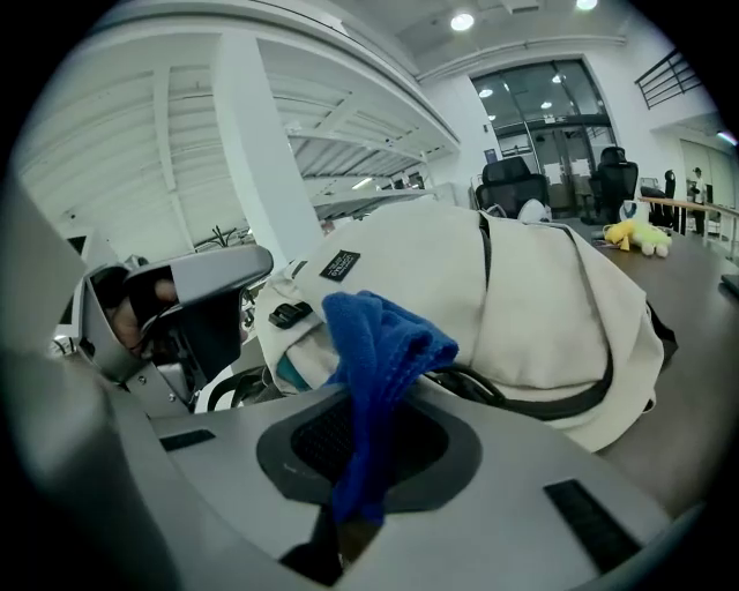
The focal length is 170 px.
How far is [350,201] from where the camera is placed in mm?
1016

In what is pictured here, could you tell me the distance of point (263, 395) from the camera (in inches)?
7.07

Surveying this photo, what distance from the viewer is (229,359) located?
4.72 inches

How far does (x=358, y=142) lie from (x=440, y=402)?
4.895 feet

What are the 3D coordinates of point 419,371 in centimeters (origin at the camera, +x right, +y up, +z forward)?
(2.2, -3.7, 8.1)

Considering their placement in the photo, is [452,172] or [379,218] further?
[452,172]

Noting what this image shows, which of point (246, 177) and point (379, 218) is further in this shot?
point (246, 177)

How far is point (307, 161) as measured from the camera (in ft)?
3.48

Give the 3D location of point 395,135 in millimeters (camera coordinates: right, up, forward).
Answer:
(411, 3184, 2711)

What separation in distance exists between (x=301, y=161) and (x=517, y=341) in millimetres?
1510

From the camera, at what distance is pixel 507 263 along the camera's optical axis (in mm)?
140

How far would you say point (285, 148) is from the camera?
1.851 ft

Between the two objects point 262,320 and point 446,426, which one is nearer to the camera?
point 446,426

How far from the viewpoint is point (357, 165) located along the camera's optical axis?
4.863 feet

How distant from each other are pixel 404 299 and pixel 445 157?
5916mm

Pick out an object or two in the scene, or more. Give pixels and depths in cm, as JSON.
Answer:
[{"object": "cloth", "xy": [374, 348], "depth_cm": 8.8}]

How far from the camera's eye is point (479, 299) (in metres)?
0.13

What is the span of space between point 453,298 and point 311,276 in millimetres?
148
